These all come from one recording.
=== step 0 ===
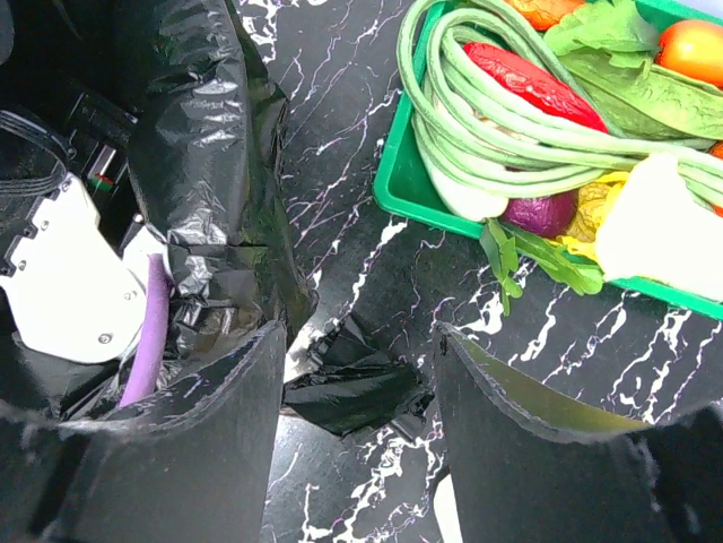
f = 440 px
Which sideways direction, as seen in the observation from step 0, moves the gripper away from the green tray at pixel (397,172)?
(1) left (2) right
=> (1) left
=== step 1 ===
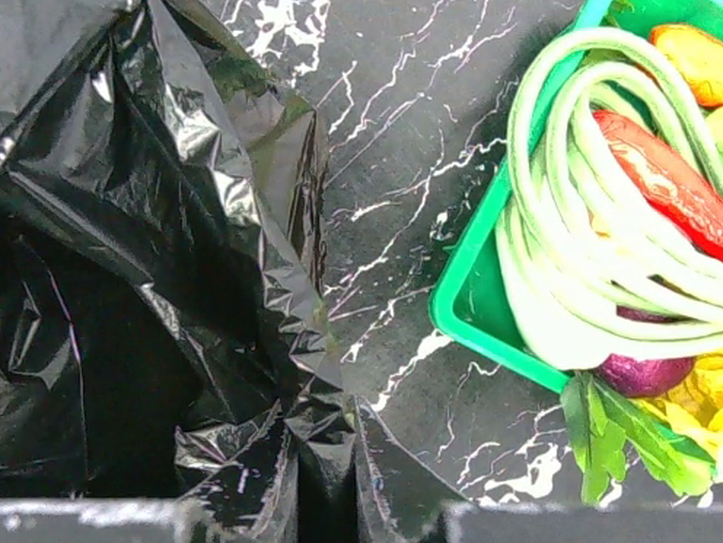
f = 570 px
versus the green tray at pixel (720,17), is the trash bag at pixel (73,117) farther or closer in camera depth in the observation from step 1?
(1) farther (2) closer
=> (2) closer
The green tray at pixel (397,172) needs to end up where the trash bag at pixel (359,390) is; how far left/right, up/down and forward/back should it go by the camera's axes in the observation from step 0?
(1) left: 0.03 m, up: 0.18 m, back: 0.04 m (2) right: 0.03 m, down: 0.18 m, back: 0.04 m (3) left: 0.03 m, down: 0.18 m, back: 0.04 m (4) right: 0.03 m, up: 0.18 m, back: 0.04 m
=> (3) left: 0.03 m, down: 0.18 m, back: 0.04 m
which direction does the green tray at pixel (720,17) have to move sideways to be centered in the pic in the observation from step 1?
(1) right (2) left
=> (2) left
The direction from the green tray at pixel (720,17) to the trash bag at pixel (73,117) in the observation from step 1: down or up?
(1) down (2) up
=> (1) down
